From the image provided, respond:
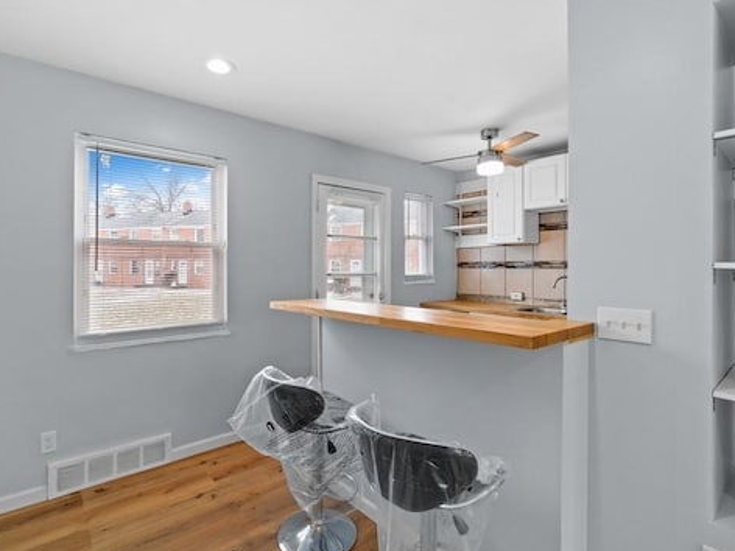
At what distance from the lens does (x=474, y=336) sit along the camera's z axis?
1456mm

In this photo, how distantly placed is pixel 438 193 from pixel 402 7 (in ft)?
11.2

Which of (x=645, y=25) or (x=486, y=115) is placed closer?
(x=645, y=25)

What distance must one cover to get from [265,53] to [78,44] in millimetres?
986

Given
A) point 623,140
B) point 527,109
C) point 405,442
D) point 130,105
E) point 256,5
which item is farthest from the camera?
point 527,109

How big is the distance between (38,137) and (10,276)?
0.81 m

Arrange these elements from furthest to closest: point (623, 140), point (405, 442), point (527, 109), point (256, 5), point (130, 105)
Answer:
point (527, 109) > point (130, 105) > point (256, 5) > point (623, 140) > point (405, 442)

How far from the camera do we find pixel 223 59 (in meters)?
2.46

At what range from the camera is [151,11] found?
1.97m

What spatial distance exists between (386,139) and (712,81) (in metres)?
2.94

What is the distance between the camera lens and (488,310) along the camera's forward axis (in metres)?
4.47

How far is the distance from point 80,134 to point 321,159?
1929 mm

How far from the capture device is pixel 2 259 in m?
2.38

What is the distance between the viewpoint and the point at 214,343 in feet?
10.7

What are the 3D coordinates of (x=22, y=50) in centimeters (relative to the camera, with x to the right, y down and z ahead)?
(-190, -124, 231)

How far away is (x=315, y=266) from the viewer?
12.8 feet

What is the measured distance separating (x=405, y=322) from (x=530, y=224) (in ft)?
10.9

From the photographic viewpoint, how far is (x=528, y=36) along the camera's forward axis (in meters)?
2.25

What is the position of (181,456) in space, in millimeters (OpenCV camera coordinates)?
(-1307, 1263, 3106)

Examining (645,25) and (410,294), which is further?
(410,294)

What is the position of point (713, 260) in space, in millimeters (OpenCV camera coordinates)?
(1104, -51, 1434)

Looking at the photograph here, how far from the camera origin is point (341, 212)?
4288mm

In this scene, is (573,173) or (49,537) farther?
(49,537)
